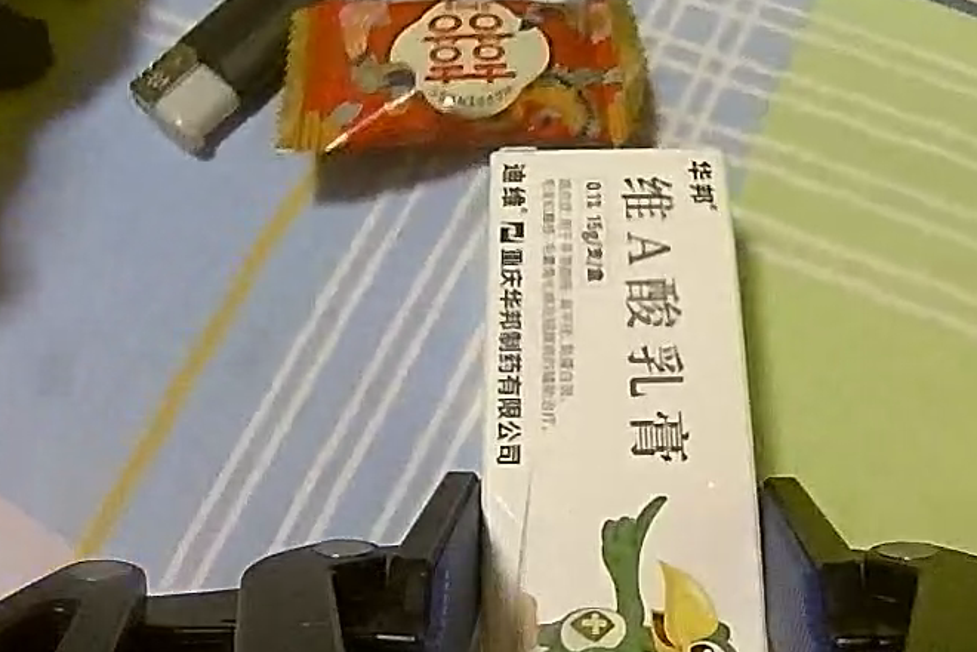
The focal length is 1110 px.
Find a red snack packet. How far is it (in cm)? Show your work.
Location: (478, 73)
Opposite edges: (286, 76), (644, 68)
Apparent size = √((644 - 286)² + (76 - 68)²) = 358 px
Real size ≈ 6.9 cm
Distance = focal length × real size / apparent size = 1110 × 6.9 / 358 = 21.4 cm
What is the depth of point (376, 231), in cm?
20.3
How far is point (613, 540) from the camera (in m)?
0.130
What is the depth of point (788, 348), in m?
0.192
